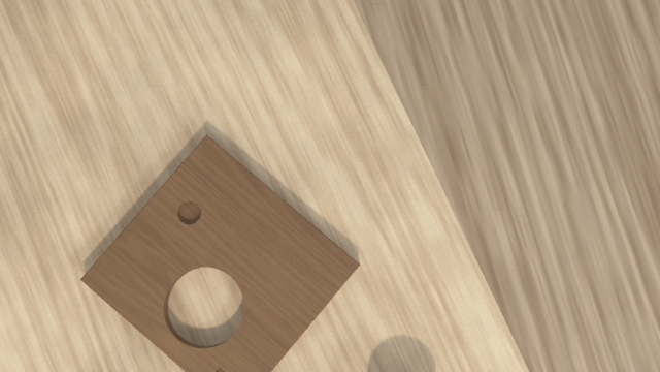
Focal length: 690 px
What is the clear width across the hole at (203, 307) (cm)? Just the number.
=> 4
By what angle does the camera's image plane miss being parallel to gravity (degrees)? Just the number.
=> 84
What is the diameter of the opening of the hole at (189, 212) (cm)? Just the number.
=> 1
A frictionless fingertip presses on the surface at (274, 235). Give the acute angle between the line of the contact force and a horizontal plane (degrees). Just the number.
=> 90
